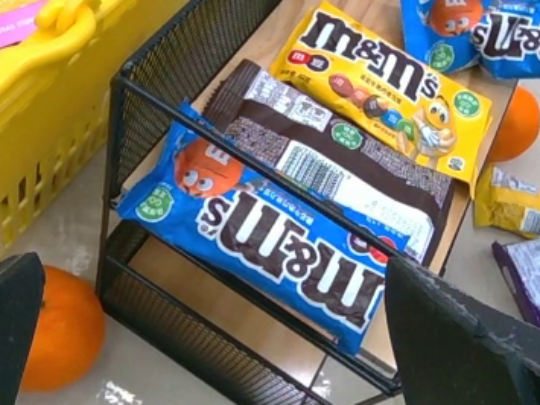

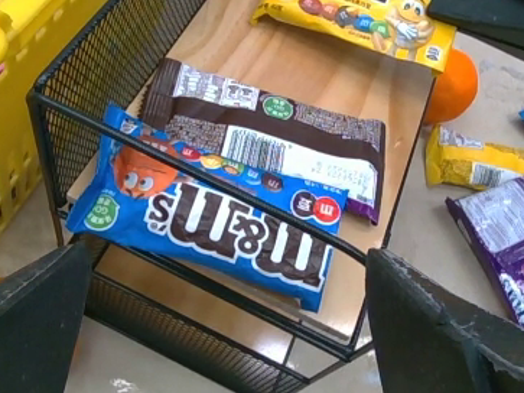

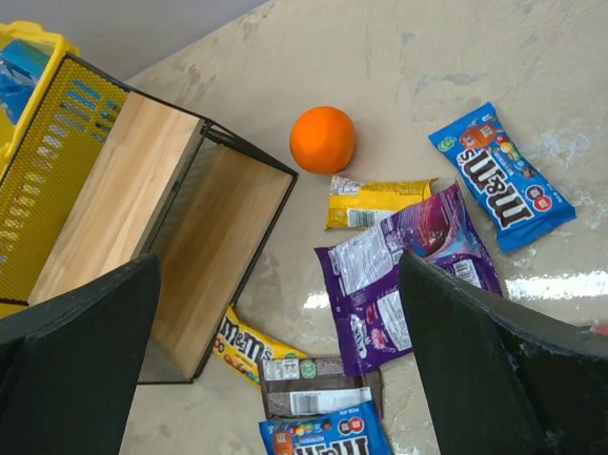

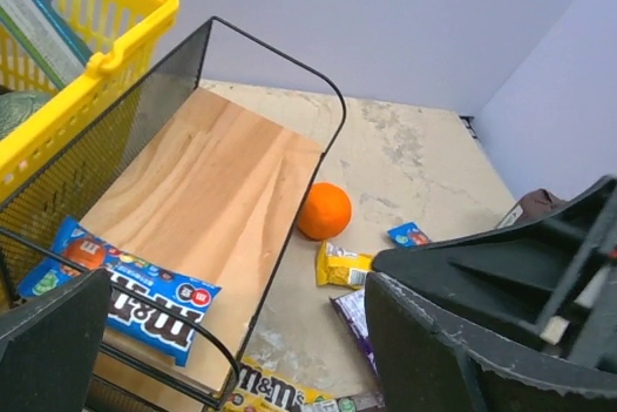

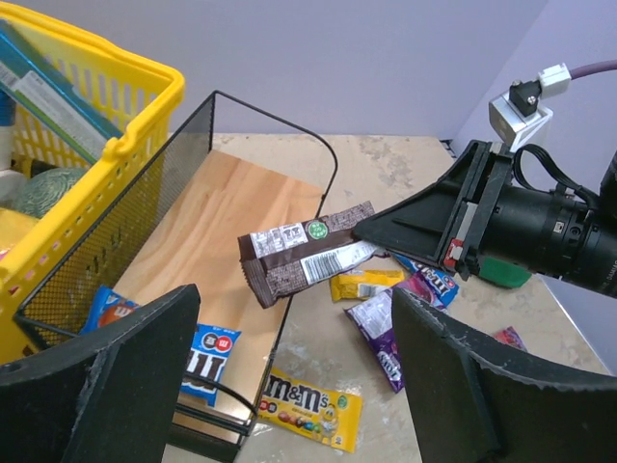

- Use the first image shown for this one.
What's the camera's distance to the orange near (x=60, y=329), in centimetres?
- about 33.1 cm
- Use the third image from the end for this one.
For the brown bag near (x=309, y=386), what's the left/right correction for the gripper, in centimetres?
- 3.1 cm right
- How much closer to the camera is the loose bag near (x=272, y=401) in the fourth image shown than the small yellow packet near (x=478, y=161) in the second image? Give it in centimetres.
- 7.2 cm
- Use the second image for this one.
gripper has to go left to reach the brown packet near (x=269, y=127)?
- no
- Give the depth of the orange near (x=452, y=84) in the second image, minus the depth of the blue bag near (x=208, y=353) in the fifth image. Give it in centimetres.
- 21.9 cm
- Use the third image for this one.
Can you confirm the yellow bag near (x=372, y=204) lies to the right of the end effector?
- yes
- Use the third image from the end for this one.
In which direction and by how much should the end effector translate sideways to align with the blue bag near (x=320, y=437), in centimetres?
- 3.9 cm right
